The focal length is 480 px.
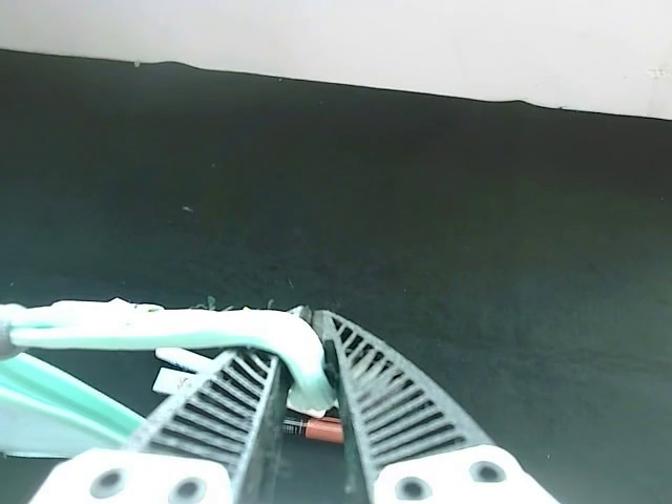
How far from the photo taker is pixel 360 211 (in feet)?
1.547

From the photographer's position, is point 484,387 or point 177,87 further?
point 177,87

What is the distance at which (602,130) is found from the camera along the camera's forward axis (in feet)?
1.752

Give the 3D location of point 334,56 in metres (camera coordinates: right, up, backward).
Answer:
(0.005, 0.228, -0.577)

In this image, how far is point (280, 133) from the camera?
542mm

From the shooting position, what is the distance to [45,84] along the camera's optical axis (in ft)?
2.014

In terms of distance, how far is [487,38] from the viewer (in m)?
0.542

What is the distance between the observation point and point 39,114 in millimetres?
579

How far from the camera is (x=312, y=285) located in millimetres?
424

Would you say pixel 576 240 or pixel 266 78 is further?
pixel 266 78

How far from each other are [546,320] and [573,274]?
56 mm

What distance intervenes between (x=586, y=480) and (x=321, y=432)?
7.26 inches

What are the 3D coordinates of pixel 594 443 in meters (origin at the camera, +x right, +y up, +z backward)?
(0.188, -0.141, -0.339)

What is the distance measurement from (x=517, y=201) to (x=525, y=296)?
0.111m

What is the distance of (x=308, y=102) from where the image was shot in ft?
1.891

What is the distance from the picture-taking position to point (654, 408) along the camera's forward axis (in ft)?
1.157

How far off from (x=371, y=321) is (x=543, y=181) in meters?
0.242

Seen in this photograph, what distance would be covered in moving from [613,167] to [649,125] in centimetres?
9.0

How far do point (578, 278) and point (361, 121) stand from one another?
0.929ft

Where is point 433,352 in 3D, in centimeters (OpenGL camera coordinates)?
(8.2, -8.6, -38.3)

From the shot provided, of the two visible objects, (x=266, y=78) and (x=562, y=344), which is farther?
(x=266, y=78)
